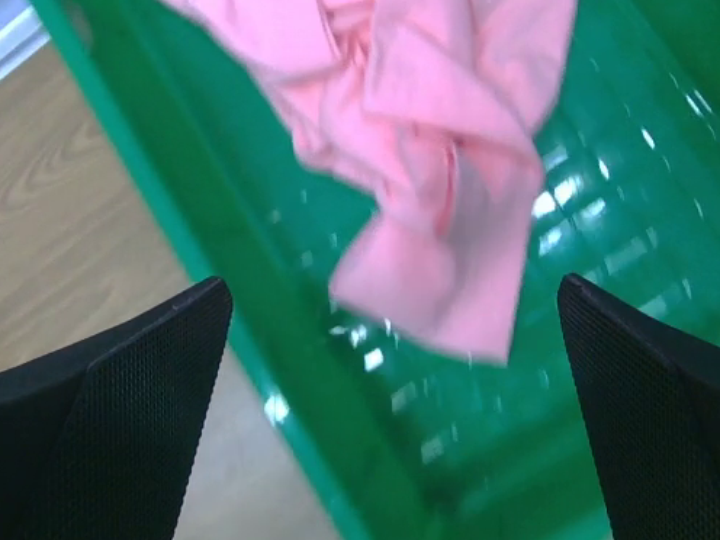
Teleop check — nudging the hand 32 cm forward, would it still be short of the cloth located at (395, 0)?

No

